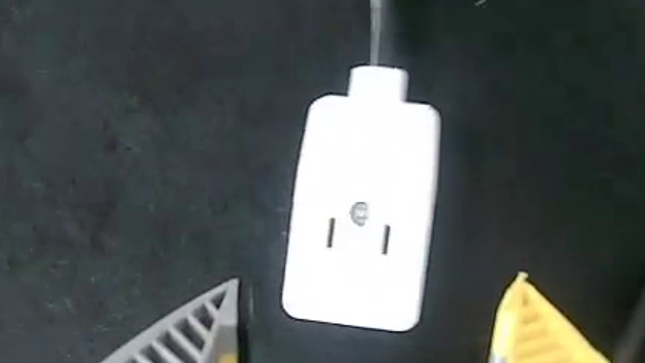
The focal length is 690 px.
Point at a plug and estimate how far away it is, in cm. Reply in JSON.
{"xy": [366, 179], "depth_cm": 14.9}
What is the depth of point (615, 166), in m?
0.160
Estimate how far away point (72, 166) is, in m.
0.176
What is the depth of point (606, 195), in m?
0.161
